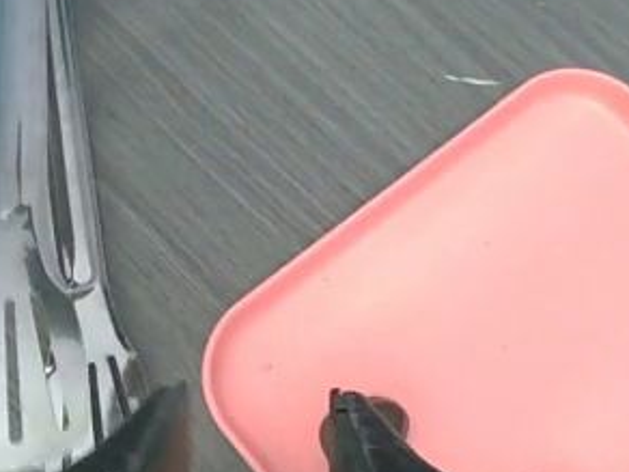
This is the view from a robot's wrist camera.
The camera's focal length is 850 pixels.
**So how far away from us is the spot at pixel x=82, y=57 in this picture (centimeters)?**
The spot at pixel x=82, y=57 lies at roughly 35.8 centimeters from the camera.

**The spot at pixel x=515, y=104 closer than 60 centimeters to the lens?**
yes

**What depth would a depth sensor at the camera report for the spot at pixel x=263, y=253 (centimeters)?**
From the lens, the spot at pixel x=263, y=253 is about 33.3 centimeters away.

**In the actual world, the spot at pixel x=511, y=240 is how far from the spot at pixel x=160, y=436 (centimeters)?**
In the real scene, the spot at pixel x=511, y=240 and the spot at pixel x=160, y=436 are separated by 25.4 centimeters, point to point.

**Please compute the straight-line distance between the spot at pixel x=263, y=253 and the spot at pixel x=82, y=57. (Unit: centimeters)**
The distance from the spot at pixel x=263, y=253 to the spot at pixel x=82, y=57 is 11.6 centimeters.

**Seen from the camera, which is farther off, the spot at pixel x=408, y=121 or the spot at pixel x=160, y=436?**
Between the spot at pixel x=408, y=121 and the spot at pixel x=160, y=436, the greater distance from the camera belongs to the spot at pixel x=408, y=121.

**distance from camera to the spot at pixel x=511, y=240 (centimeters)?**
The camera sees the spot at pixel x=511, y=240 at a depth of 34.2 centimeters.

